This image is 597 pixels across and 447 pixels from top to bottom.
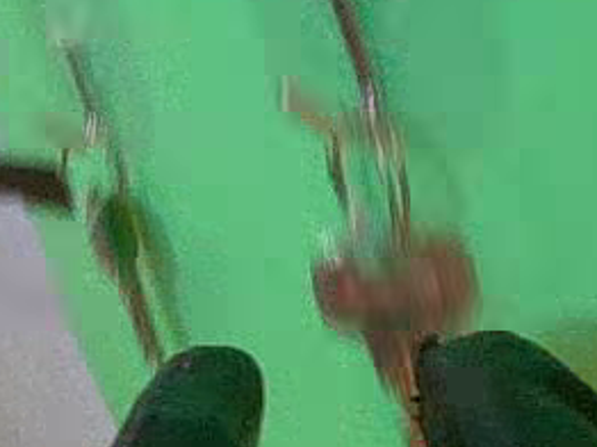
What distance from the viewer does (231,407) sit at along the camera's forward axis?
86 millimetres

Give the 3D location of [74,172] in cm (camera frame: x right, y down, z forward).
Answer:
(-6.1, -1.4, 24.8)

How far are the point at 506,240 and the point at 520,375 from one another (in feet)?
0.119

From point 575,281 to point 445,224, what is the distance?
0.022 m

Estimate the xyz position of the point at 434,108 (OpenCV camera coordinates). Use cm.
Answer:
(1.9, -1.6, 12.9)

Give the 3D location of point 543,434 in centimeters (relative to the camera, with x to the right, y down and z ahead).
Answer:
(2.1, 1.9, 8.0)

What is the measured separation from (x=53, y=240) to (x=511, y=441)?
0.763ft

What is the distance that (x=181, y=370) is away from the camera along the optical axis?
0.091 m

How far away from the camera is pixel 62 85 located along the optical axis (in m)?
0.233

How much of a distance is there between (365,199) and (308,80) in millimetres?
21

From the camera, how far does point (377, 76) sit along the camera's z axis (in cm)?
13.5

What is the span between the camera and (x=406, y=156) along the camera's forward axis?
13.7cm

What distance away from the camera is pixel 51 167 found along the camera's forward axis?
0.261 m

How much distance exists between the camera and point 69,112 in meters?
0.235

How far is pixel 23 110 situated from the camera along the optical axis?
0.263 m

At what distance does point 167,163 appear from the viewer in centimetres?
20.4
